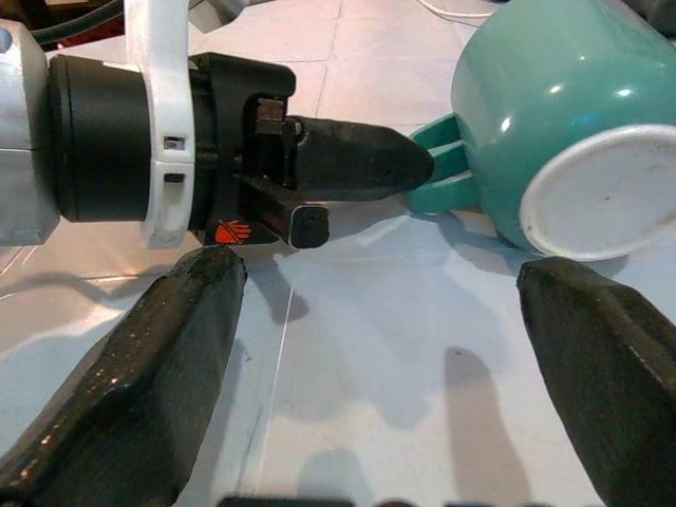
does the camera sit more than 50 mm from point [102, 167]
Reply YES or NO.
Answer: YES.
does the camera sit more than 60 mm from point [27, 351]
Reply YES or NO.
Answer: YES.
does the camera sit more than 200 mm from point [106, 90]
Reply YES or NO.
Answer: NO.
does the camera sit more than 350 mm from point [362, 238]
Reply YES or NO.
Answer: NO.
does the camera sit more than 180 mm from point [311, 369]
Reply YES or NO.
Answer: NO.
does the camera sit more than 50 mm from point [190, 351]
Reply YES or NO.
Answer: YES.
